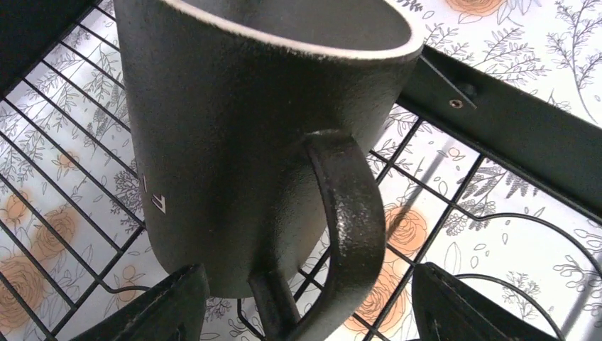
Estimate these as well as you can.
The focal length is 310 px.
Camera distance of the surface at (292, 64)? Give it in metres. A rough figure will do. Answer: 0.06
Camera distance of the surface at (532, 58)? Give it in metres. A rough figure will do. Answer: 0.19
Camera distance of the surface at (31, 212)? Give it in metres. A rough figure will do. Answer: 0.21
